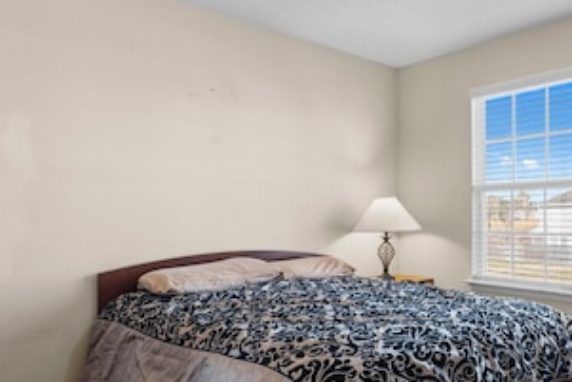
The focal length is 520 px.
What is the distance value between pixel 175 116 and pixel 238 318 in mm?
1593

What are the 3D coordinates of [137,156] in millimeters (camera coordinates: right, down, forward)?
(-802, -187, 3252)

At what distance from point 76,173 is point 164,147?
1.63ft

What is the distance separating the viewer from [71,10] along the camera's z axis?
309 cm

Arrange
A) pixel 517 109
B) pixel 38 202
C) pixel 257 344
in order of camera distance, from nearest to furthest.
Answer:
pixel 257 344 → pixel 38 202 → pixel 517 109

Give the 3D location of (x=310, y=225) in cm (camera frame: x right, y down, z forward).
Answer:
(21, 26, 393)

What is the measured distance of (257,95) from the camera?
3714 mm

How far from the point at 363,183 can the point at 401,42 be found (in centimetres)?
114

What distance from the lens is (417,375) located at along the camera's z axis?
153cm

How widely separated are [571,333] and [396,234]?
237 cm

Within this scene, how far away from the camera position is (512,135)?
3555 mm

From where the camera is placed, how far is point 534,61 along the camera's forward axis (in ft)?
11.0

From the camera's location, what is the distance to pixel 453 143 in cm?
396

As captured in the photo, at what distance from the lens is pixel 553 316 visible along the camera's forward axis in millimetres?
2092

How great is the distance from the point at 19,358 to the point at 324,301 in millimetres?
1535

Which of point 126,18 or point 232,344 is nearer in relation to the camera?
point 232,344

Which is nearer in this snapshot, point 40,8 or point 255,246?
point 40,8

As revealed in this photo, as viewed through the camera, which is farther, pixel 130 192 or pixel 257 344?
pixel 130 192

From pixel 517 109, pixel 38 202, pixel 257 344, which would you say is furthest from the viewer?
pixel 517 109

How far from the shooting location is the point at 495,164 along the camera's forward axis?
3677mm

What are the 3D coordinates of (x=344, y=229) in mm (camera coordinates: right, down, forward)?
(487, 305, 4128)

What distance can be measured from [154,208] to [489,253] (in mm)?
2313

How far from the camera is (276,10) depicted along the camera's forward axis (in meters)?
3.44
